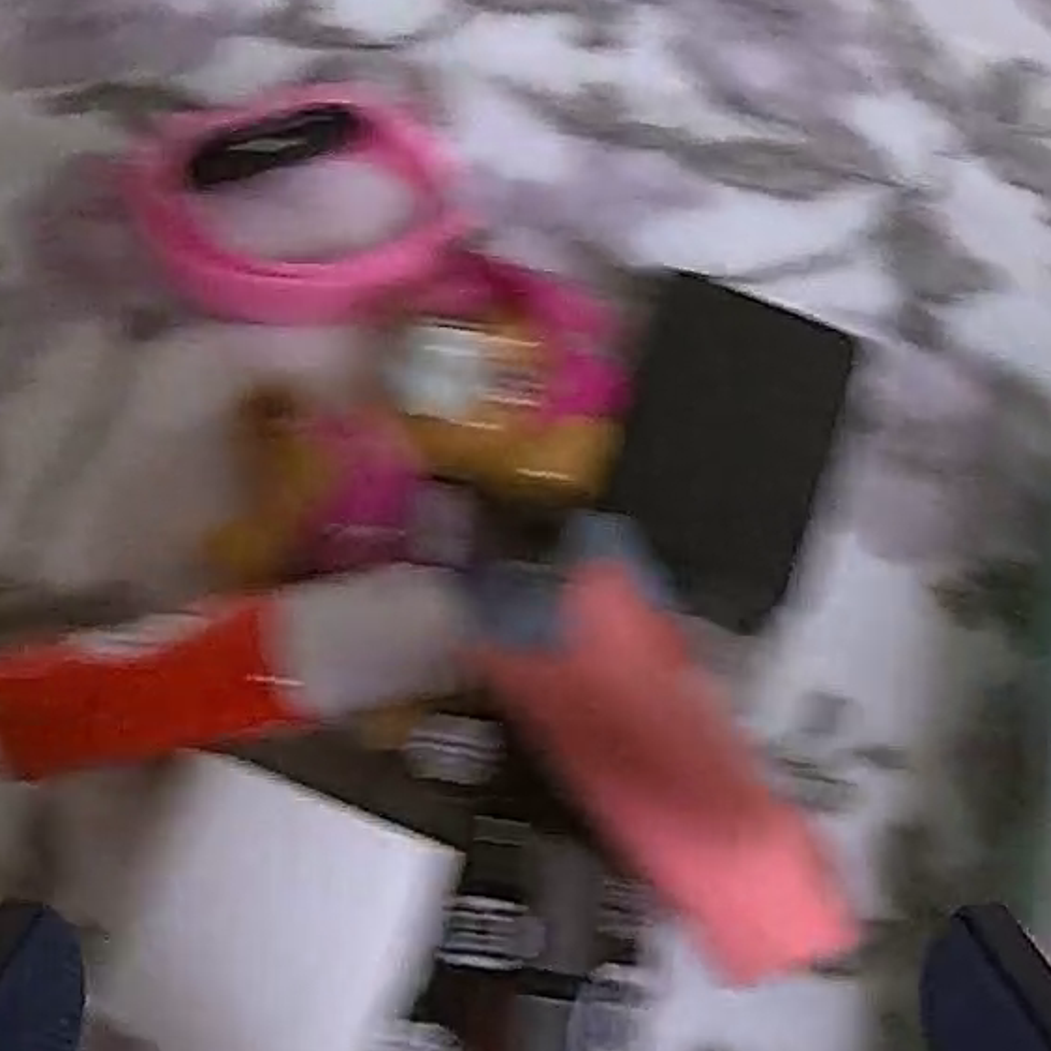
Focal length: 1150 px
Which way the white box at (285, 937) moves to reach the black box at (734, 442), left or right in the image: right.
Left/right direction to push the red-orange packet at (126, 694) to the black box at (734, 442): right.
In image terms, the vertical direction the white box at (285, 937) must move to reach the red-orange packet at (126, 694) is up.
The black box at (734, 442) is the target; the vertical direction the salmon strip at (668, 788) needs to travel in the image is up.
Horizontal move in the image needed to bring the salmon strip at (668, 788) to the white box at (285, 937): left.
